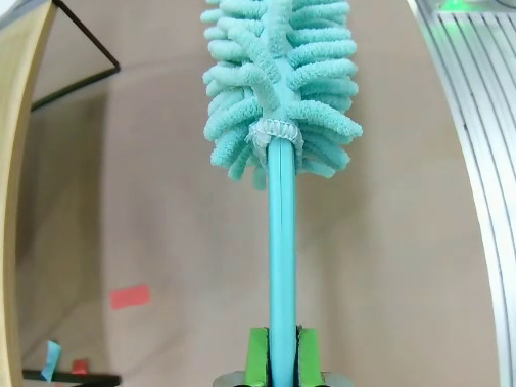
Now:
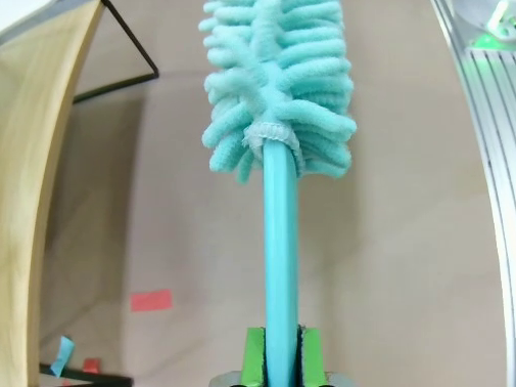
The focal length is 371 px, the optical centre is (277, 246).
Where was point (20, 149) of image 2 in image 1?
out of view
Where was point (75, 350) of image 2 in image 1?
[62, 353]
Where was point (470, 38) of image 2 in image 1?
[437, 1]
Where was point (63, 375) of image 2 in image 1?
[54, 379]
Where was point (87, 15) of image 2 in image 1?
[40, 18]
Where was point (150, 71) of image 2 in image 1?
[111, 65]
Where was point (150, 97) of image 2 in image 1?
[113, 92]
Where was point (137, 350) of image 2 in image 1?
[122, 347]
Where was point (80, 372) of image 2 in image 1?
[69, 374]
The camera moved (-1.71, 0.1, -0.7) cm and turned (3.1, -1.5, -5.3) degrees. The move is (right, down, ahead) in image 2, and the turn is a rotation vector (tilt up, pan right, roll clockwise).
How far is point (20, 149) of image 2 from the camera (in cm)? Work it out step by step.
Match in image 1: out of view, so can't triangulate
Depth ≈ 27.4 cm
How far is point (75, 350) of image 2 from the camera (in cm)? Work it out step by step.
Match in image 1: (62, 353)
Lens distortion: too large to triangulate
Depth ≈ 39.3 cm
